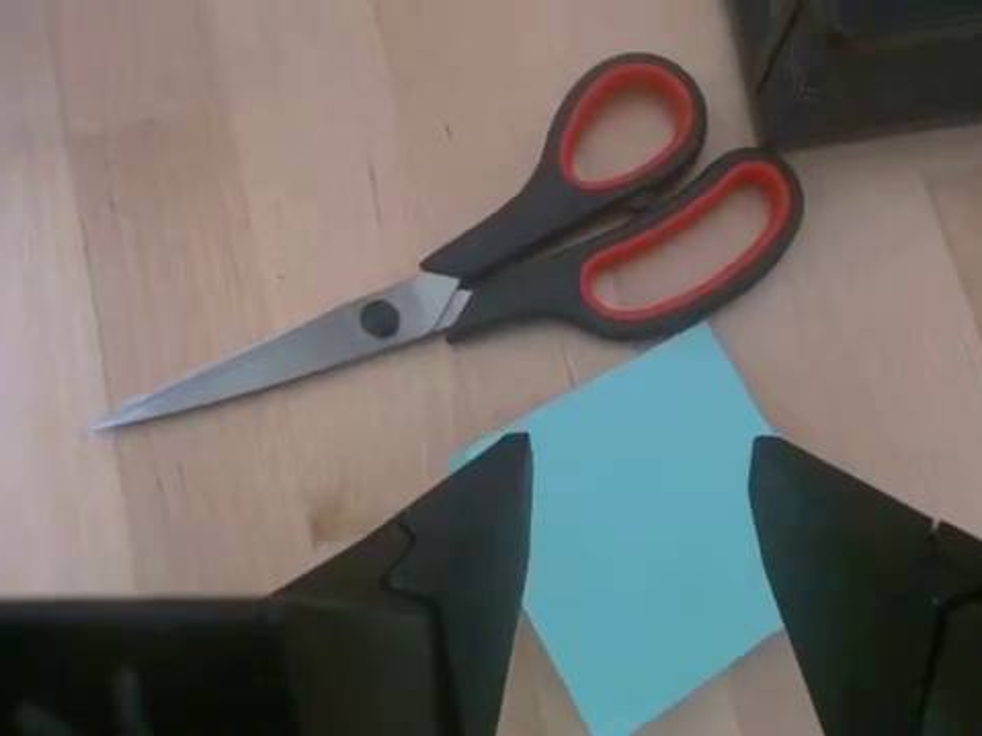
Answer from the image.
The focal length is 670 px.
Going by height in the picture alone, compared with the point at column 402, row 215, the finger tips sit lower.
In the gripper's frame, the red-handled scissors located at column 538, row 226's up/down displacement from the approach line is 3 centimeters up.
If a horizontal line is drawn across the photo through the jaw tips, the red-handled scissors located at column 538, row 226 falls above it.
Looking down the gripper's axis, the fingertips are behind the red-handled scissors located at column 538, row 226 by 8 centimeters.
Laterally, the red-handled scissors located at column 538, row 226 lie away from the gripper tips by 2 centimeters left.
